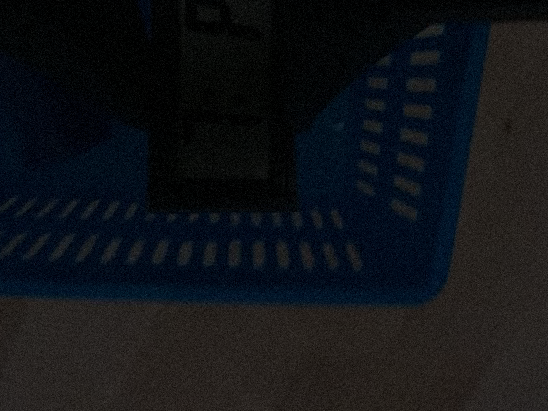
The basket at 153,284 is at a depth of eleven centimetres.
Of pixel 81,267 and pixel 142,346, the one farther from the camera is pixel 142,346.
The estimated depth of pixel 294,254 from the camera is thirteen centimetres.
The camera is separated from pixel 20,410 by twenty centimetres.
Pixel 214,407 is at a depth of twenty centimetres.
